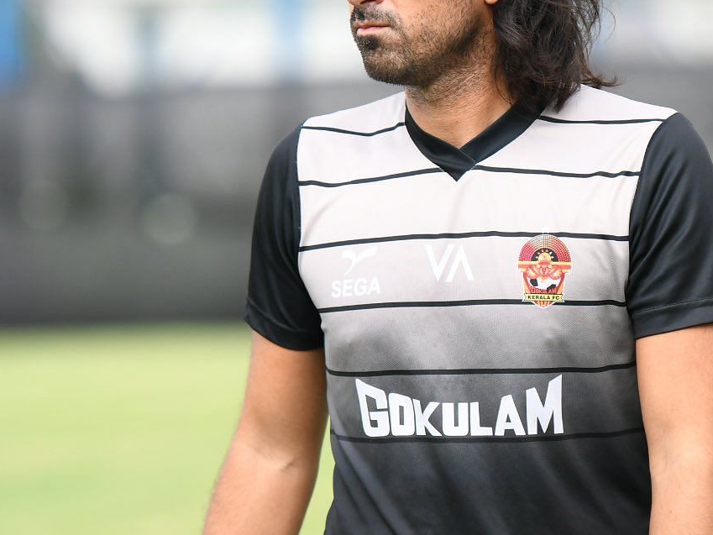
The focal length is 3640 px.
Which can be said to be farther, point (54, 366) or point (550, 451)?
point (54, 366)

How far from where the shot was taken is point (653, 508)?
5492 millimetres

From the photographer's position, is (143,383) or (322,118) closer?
(322,118)

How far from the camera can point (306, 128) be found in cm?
626

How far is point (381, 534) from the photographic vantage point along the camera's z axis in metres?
5.83

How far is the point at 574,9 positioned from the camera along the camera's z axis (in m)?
6.31

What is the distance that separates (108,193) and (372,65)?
79.7ft

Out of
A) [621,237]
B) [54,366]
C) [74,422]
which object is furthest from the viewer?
[54,366]

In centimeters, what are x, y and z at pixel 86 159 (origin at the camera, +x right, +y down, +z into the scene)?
(-224, -90, 3014)

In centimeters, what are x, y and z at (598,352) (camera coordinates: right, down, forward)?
(38, 13, 567)

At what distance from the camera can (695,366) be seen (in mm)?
5485

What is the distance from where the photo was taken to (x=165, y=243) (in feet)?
98.7

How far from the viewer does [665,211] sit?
5.54 m

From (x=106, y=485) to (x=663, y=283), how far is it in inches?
487

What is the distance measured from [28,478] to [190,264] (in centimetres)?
1188

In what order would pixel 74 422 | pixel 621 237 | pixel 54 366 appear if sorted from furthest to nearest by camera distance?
pixel 54 366 → pixel 74 422 → pixel 621 237

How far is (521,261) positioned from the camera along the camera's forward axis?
569 cm

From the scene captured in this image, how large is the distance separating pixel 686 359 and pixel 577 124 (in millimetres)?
552

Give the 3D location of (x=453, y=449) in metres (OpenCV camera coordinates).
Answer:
(0.15, 0.29, 5.73)

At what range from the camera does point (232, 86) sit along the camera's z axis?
30.4 metres

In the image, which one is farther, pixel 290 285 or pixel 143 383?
pixel 143 383

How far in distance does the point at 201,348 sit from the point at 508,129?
74.2 ft

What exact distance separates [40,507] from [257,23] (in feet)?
117
